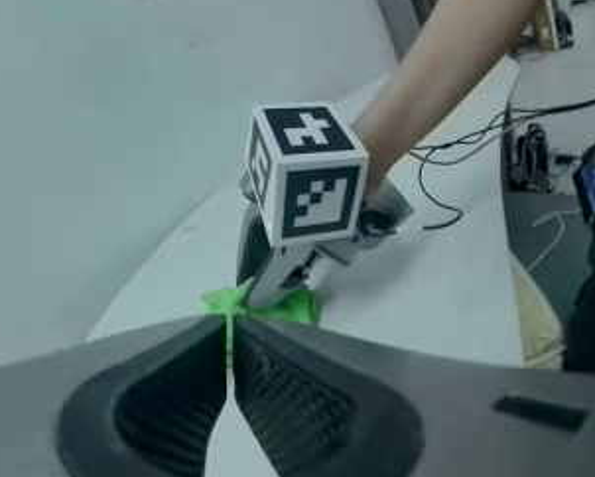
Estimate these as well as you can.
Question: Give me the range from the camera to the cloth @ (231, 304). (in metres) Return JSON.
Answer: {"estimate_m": 0.306}

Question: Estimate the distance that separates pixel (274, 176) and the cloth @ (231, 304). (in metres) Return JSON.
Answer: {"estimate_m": 0.173}

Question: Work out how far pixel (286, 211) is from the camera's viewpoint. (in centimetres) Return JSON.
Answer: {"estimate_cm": 19.9}

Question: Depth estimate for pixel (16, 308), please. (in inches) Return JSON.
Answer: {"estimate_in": 15.1}

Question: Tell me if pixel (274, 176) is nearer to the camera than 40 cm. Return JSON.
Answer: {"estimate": true}

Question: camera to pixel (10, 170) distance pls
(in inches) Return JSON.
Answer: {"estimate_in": 13.2}

